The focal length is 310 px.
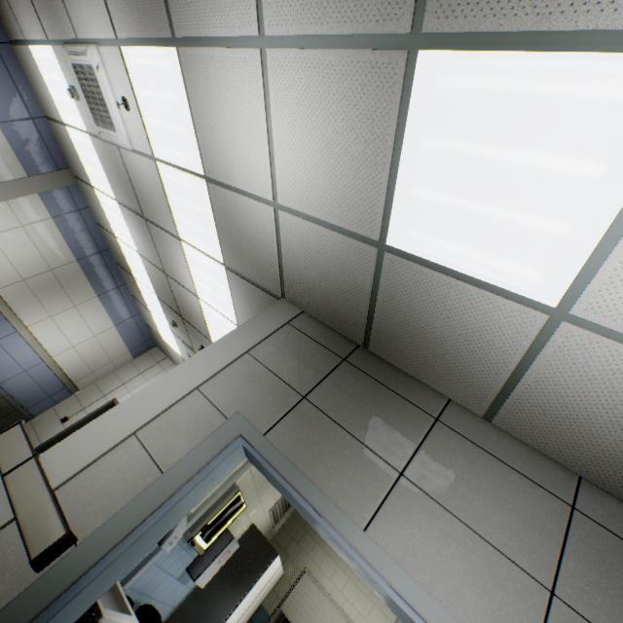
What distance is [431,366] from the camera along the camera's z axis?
2.25 m

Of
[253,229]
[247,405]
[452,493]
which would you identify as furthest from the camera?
[253,229]

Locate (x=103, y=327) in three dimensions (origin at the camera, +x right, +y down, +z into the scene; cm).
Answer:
(-536, 41, 803)

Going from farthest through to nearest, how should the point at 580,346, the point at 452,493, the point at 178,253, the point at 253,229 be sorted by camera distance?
the point at 178,253
the point at 253,229
the point at 452,493
the point at 580,346

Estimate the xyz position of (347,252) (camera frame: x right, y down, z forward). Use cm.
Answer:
(26, -43, 225)

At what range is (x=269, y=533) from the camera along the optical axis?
18.4 feet

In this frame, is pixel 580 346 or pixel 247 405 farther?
pixel 247 405

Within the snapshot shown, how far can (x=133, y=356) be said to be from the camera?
907 cm

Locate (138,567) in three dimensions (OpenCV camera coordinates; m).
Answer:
(-1.63, 2.41, 2.94)

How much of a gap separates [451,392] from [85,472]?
246cm

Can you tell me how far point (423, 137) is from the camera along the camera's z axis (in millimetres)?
1526

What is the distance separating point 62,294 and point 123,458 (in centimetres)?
679

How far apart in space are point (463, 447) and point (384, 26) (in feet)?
7.73

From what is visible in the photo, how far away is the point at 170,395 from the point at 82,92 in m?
4.07

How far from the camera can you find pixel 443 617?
1414mm

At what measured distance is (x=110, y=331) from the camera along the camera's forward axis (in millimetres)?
8211

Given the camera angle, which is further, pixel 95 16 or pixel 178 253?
pixel 178 253

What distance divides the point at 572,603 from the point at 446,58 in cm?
253

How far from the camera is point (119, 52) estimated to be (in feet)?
9.68

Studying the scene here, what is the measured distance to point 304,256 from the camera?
2602mm

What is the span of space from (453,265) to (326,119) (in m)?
1.13

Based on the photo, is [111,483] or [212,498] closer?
[111,483]

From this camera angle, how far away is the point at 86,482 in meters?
1.88
